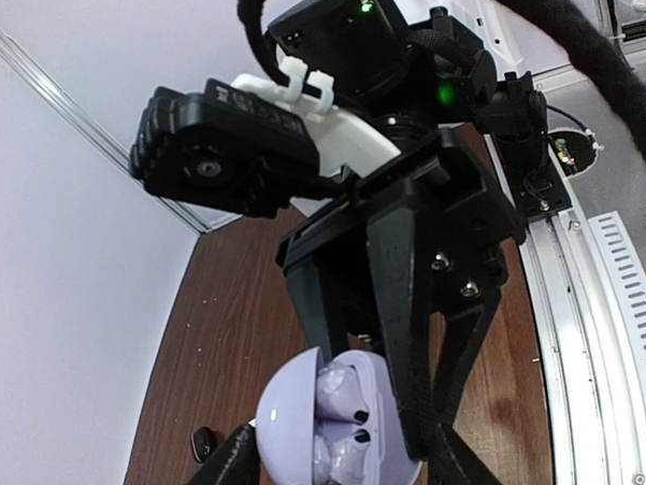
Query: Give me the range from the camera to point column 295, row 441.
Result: 8.8 centimetres
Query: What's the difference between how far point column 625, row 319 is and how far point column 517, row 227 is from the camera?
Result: 12.2 centimetres
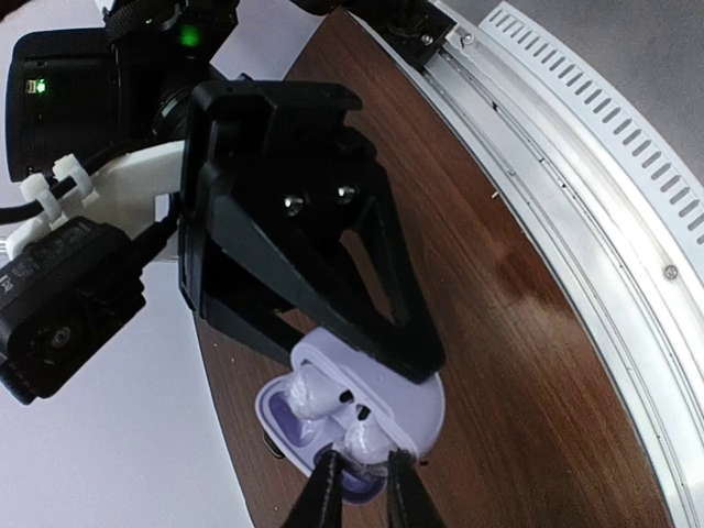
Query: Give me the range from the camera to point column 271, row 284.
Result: 10.4 centimetres
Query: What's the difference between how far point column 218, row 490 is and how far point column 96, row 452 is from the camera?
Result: 10.5 centimetres
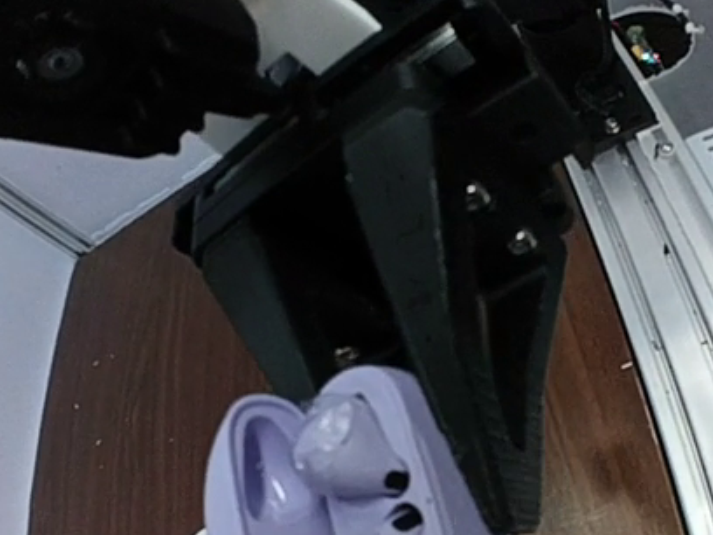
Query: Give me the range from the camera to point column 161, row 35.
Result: 8.0 centimetres
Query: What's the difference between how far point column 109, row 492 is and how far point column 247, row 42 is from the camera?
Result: 45.1 centimetres
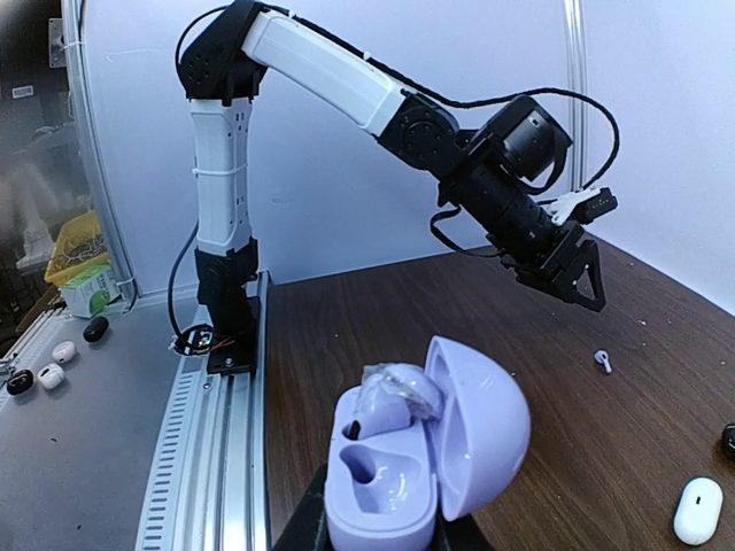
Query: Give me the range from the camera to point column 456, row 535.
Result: 6.1 centimetres
